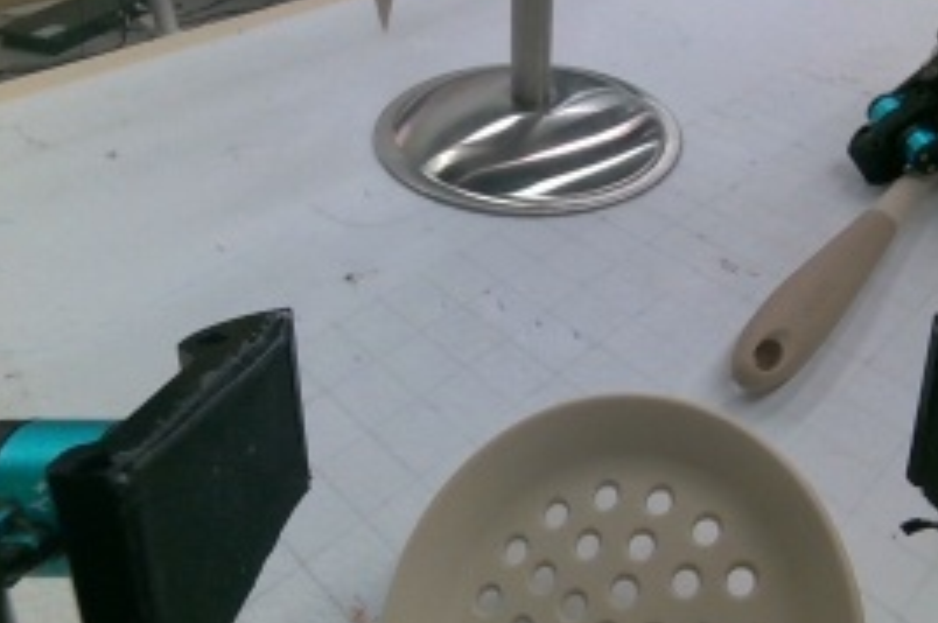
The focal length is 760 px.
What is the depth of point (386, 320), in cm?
27.1
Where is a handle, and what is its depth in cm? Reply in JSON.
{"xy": [820, 292], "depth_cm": 26.2}
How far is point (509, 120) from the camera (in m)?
0.367
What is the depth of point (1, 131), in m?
0.369
